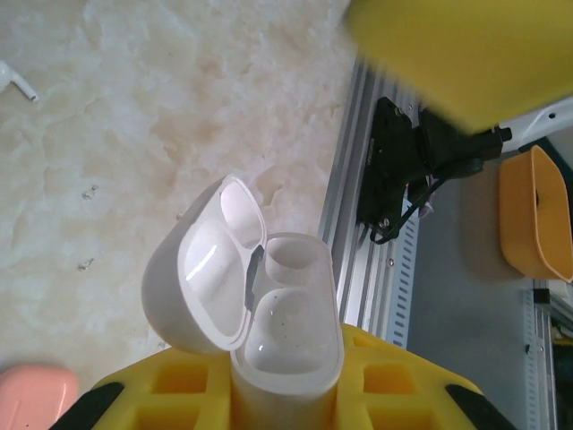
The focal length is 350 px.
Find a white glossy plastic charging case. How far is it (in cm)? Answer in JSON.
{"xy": [239, 291], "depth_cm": 7.2}
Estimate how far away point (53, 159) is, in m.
0.249
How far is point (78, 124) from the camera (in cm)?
26.3
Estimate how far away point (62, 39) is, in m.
0.268
